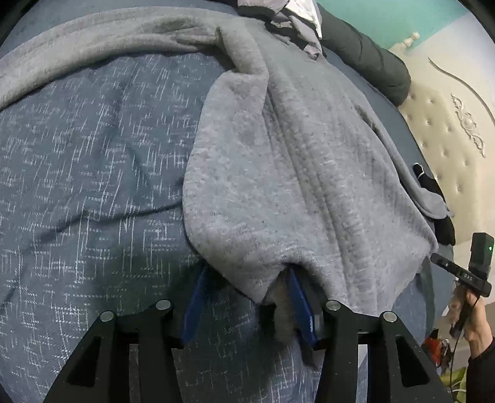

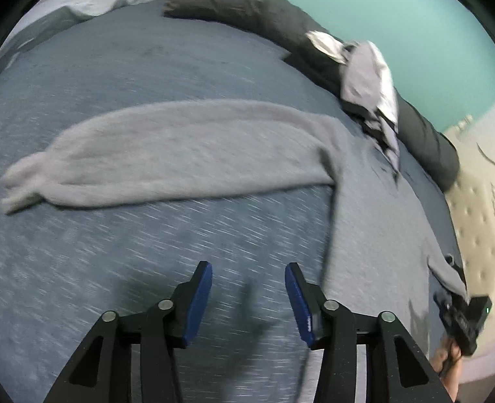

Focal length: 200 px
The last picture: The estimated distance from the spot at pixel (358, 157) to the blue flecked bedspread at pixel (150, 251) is 38 cm.
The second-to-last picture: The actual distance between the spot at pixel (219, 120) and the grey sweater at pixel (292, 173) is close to 7 cm.
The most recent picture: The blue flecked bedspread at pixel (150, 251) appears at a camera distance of 15 cm.
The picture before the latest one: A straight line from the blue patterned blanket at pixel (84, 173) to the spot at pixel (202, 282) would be 9 cm long.
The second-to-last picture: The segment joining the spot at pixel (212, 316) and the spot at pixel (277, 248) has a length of 5 cm.
